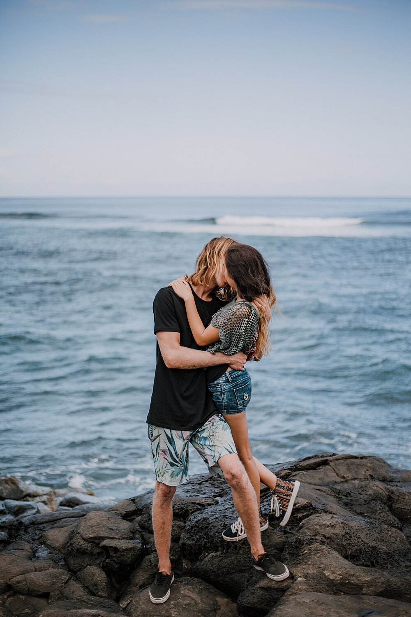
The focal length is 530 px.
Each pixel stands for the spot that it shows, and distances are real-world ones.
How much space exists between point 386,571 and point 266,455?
435 centimetres

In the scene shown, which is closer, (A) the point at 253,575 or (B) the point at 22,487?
(A) the point at 253,575

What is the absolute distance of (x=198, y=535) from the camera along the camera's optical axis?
170 inches

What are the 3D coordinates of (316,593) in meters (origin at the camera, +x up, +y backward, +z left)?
(-1.84, -3.46, -0.72)

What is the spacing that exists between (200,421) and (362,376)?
8.54 meters

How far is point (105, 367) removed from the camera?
12234 mm

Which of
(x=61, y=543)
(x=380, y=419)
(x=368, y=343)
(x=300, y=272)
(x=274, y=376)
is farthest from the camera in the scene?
(x=300, y=272)

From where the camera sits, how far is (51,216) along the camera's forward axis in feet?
186

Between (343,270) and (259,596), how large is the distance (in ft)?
71.2

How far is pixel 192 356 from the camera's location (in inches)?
144

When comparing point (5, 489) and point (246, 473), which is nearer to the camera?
point (246, 473)

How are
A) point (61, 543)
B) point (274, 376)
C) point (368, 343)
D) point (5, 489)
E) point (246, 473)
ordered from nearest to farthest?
1. point (246, 473)
2. point (61, 543)
3. point (5, 489)
4. point (274, 376)
5. point (368, 343)

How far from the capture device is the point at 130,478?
7562 millimetres

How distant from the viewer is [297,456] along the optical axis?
26.2 ft

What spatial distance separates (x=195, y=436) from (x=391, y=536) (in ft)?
5.97

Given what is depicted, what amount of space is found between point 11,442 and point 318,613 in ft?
21.4

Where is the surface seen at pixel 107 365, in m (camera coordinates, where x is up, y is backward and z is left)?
(-1.32, -12.39, 2.28)

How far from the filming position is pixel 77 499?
21.2 feet

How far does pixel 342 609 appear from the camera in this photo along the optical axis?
325cm

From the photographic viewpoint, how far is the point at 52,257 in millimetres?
27641

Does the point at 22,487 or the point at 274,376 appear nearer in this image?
the point at 22,487

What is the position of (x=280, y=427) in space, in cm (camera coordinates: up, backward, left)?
(-200, -898, -127)

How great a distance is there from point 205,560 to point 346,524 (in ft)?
3.68
